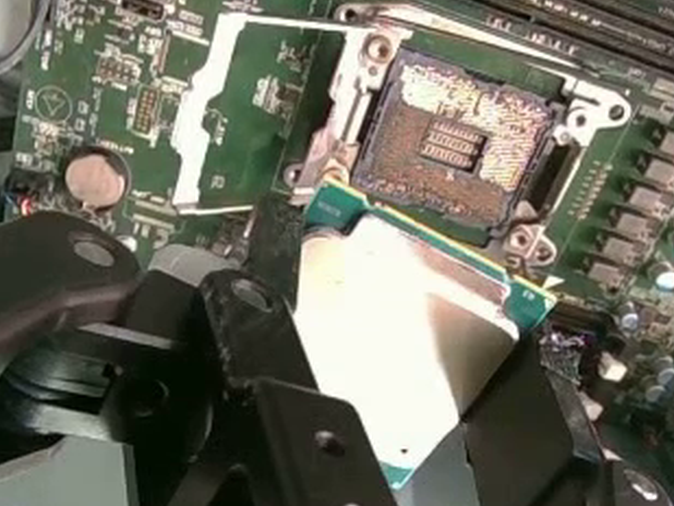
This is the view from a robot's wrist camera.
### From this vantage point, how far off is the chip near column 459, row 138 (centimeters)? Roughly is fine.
29 centimeters.

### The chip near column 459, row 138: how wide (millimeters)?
59 millimeters.

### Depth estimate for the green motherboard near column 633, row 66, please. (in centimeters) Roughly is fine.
28 centimeters.

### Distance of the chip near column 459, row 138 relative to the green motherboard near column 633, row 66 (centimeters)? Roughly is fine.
6 centimeters.

